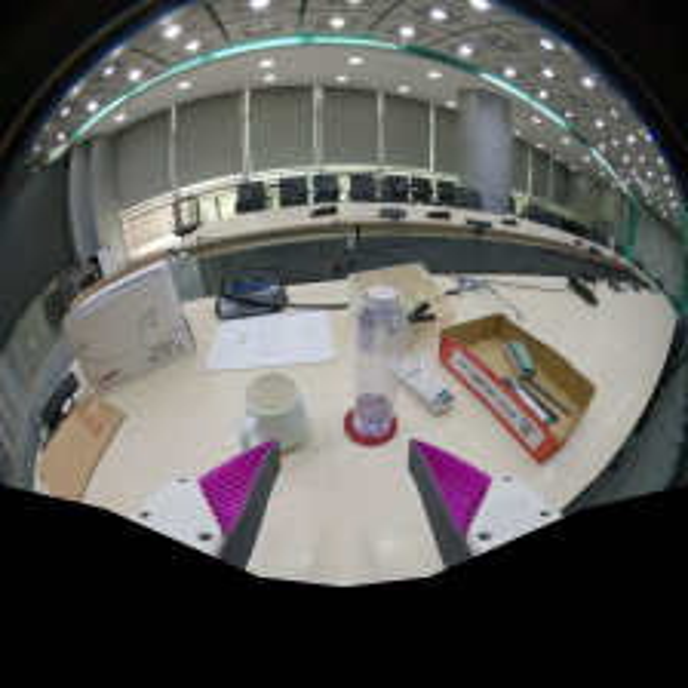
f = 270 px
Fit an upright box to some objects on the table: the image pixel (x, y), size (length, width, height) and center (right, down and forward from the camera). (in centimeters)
white mug: [274, 410], [9.8, 9.2, 9.9], [-10.9, 11.4, 38.5] cm
white remote control: [428, 391], [12.3, 4.7, 2.8], [14.4, 8.3, 47.8] cm

